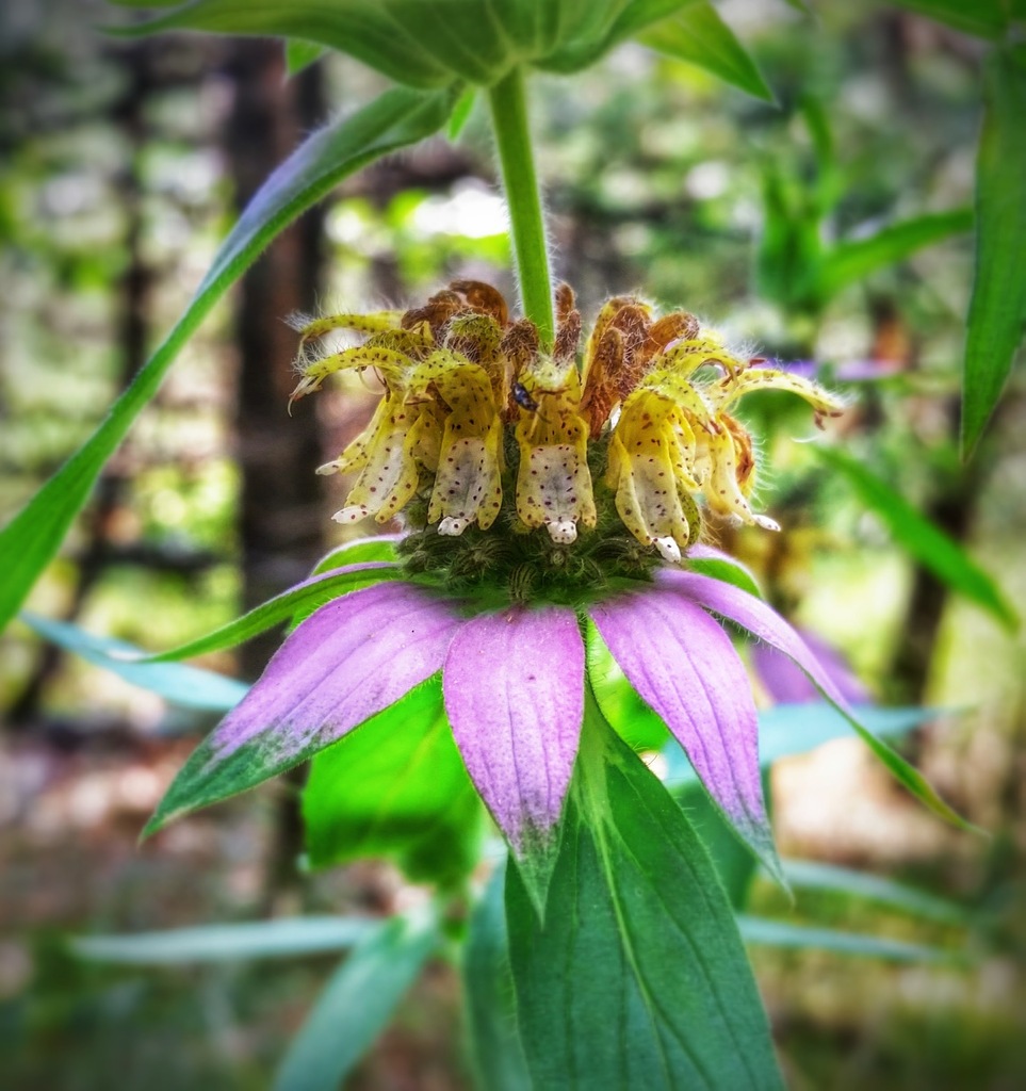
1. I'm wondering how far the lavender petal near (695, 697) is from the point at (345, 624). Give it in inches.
I'd say 0.9 inches.
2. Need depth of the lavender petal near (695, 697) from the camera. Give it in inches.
The depth is 3.7 inches.
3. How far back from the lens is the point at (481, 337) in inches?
4.4 inches, roughly.
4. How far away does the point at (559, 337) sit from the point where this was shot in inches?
I'd say 4.4 inches.
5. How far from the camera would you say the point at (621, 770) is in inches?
Roughly 4.0 inches.
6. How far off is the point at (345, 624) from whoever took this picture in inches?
I'd estimate 4.0 inches.
